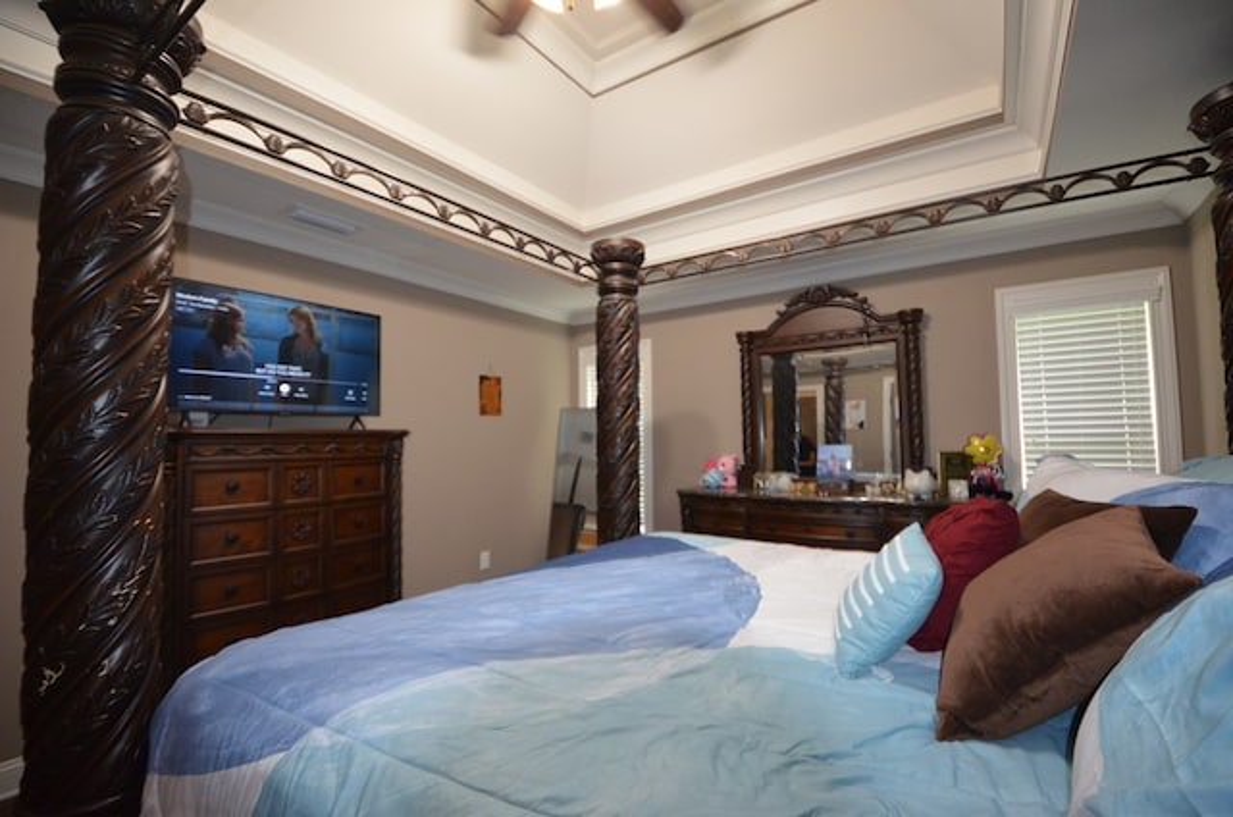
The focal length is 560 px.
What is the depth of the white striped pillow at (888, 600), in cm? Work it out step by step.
Edge pixels: (936, 554), (835, 662)
Physical size ≈ 28.4 cm
Size in the image = √((936 − 835)² + (662 − 554)²) = 148 px
Distance = focal length × physical size ÷ size in the image = 560 × 28.4 ÷ 148 = 107.5 cm
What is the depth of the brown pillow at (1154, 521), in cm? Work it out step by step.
Edge pixels: (1018, 515), (1186, 533)
Physical size ≈ 36.1 cm
Size in the image = √((1186 − 1018)² + (533 − 515)²) = 169 px
Distance = focal length × physical size ÷ size in the image = 560 × 36.1 ÷ 169 = 119.6 cm
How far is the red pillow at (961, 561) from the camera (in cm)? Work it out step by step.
Edge pixels: (1012, 505), (909, 645)
Physical size ≈ 36.8 cm
Size in the image = √((1012 − 909)² + (645 − 505)²) = 174 px
Distance = focal length × physical size ÷ size in the image = 560 × 36.8 ÷ 174 = 118.4 cm
